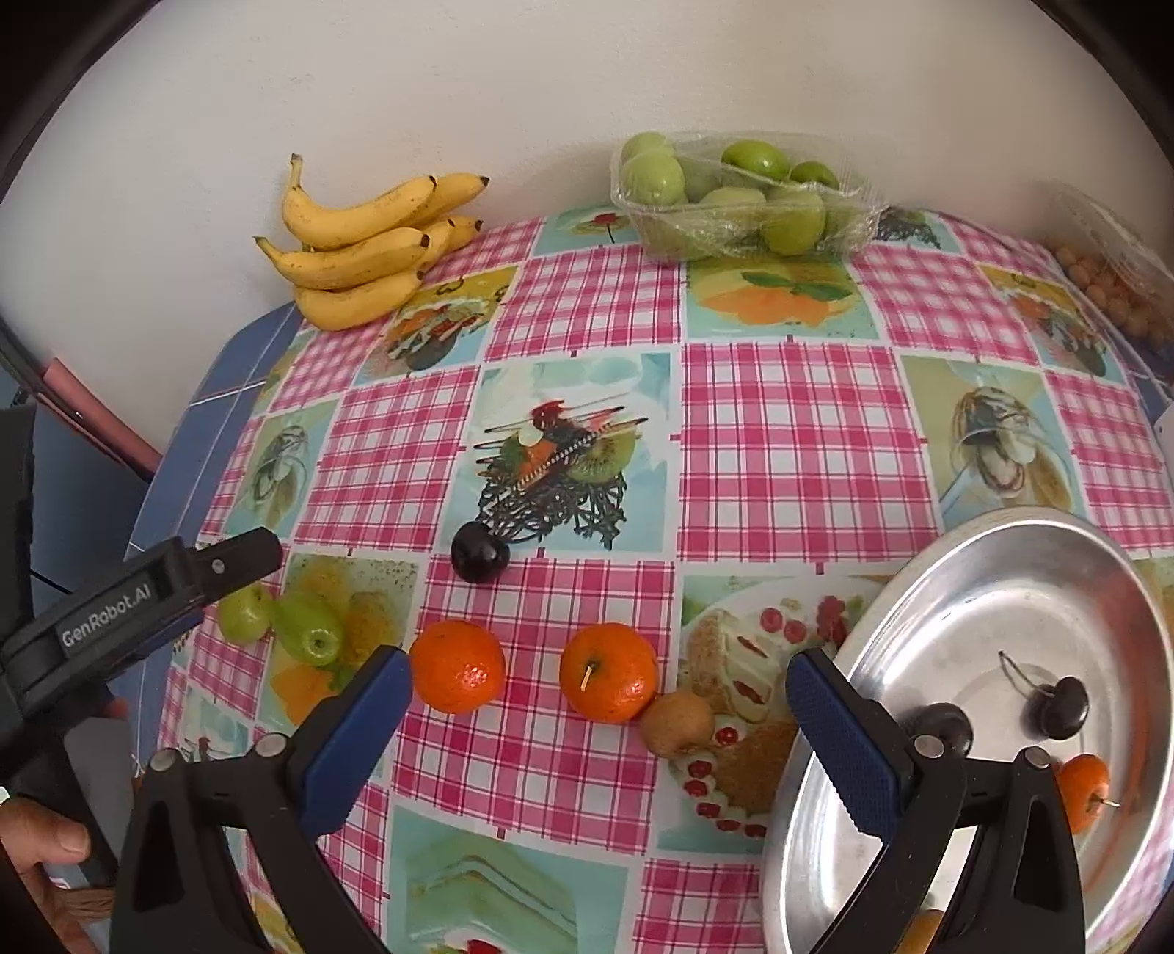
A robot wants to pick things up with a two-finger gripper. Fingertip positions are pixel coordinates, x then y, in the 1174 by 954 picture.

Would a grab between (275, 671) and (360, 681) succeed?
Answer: No

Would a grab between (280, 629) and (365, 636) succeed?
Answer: Yes

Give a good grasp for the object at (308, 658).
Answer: [[315, 685], [324, 582]]

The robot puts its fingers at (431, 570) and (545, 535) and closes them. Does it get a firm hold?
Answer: Yes

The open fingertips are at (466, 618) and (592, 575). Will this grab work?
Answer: No

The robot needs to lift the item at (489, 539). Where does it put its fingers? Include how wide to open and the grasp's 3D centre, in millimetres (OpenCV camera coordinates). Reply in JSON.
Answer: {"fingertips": [[455, 602], [514, 518]], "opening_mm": 48, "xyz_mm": [-52, 20, 206]}

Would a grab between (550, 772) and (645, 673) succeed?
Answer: No

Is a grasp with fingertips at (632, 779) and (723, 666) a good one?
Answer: Yes

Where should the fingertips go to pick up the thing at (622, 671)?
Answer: [[580, 747], [690, 646]]

